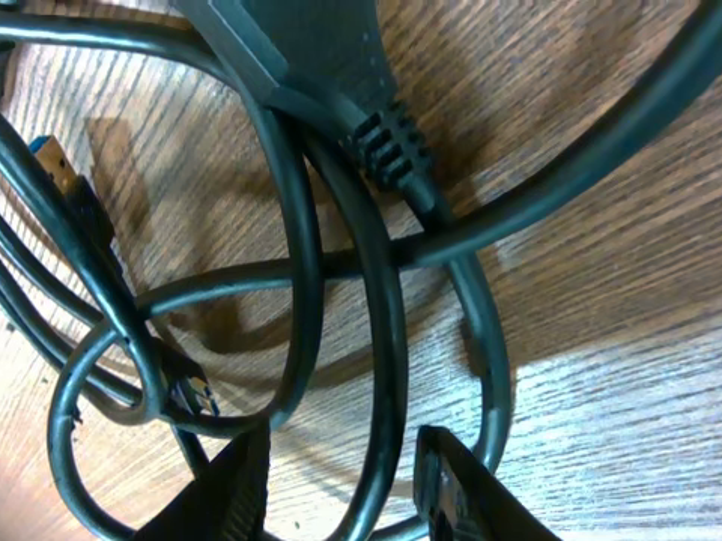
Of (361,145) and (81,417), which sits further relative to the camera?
(81,417)

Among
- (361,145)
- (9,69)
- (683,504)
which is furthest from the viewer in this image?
(9,69)

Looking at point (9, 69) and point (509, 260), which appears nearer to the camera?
point (509, 260)

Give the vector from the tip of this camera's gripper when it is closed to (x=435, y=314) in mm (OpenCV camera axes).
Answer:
(18, -26, 4)

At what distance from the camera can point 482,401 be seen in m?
0.098

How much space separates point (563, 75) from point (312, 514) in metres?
0.155

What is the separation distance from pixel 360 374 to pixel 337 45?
0.077 metres

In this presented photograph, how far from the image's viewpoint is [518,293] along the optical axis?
8.8cm

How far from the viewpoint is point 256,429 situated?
0.087m

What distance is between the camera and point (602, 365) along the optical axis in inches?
3.45

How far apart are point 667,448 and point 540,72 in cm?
7.2

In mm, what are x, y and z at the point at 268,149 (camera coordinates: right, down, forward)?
(-15, -19, 77)

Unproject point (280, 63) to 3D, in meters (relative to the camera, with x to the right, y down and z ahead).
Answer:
(-0.010, -0.027, 0.063)

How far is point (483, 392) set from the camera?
0.096 metres

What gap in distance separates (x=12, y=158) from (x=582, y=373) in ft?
0.348

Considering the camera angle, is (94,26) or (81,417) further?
(81,417)

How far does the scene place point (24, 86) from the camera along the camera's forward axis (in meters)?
0.120

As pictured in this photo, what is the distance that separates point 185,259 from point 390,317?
0.068 meters

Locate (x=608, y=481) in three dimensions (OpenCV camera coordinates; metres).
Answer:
(0.051, 0.043, 0.101)

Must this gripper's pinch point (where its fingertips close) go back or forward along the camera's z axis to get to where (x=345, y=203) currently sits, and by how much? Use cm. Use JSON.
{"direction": "back", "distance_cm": 1.7}

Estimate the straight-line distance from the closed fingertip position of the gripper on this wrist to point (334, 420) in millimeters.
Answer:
38

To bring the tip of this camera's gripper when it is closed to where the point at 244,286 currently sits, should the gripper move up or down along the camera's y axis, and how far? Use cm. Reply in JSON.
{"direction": "up", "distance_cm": 3.2}

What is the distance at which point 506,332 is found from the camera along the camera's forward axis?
9.3 cm

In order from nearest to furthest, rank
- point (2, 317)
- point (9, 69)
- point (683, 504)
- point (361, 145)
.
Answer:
point (361, 145)
point (683, 504)
point (9, 69)
point (2, 317)

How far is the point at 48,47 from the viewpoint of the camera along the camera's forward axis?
0.109 m

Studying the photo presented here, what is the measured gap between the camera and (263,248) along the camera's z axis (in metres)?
0.111

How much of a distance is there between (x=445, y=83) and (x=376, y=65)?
1.4cm
